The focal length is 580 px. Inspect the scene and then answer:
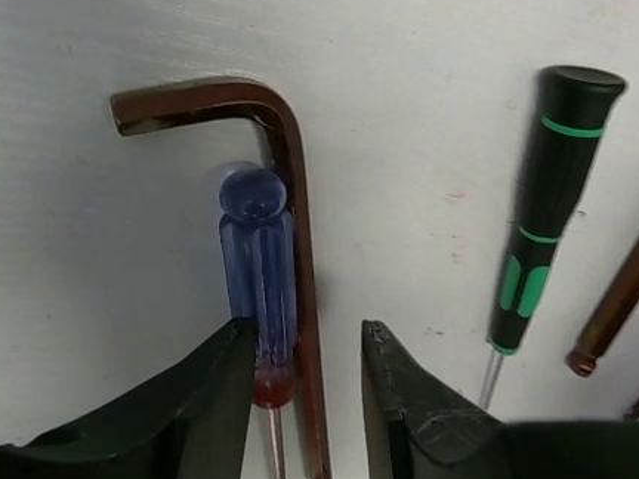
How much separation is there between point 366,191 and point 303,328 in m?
0.045

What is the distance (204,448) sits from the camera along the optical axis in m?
0.097

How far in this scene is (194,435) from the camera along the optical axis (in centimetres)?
8.9

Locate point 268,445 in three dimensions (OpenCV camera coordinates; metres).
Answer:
(-0.017, 0.071, 0.197)

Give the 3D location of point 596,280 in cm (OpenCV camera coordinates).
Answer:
(10.2, 1.5, 21.1)

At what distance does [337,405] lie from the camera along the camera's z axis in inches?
7.80

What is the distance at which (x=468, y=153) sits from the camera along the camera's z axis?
0.163 meters

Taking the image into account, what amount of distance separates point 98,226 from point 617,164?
0.156m

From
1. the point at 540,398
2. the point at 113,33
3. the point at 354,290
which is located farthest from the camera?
the point at 540,398

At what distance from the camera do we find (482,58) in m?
0.149

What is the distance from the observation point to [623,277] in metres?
0.211

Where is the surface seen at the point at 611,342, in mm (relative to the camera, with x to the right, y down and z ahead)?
(113, 40, 220)

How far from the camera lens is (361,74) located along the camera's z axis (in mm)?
140

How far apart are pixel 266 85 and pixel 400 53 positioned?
33 mm

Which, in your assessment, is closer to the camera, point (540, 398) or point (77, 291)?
point (77, 291)

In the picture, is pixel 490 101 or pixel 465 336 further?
pixel 465 336

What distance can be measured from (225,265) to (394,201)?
50 millimetres

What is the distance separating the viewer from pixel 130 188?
0.135 m

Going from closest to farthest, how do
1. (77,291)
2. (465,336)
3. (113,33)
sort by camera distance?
(113,33) → (77,291) → (465,336)

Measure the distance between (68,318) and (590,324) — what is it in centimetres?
18.4

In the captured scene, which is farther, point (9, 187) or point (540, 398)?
point (540, 398)

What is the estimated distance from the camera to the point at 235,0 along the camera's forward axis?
0.403ft

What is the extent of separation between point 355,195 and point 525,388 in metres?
0.126
